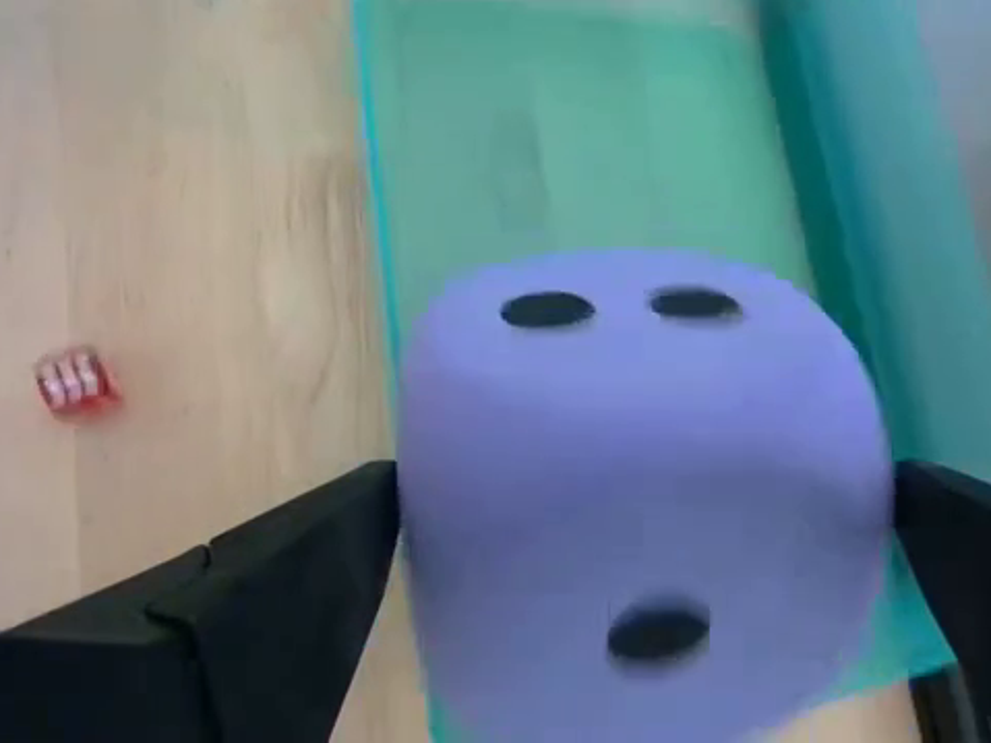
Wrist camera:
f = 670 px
Query: Measure the sideways offset of the tray at pixel (598, 141) from the jaws. Answer in millimetres. Number only. Count left as positive.
Result: +4
Query: Advance the TCP 69 millimetres along its approach direction: would it remain short of the tray at pixel (598, 141)?
Result: yes
Query: tell me up or down in the wrist image to point at the tray at pixel (598, 141)
Result: up
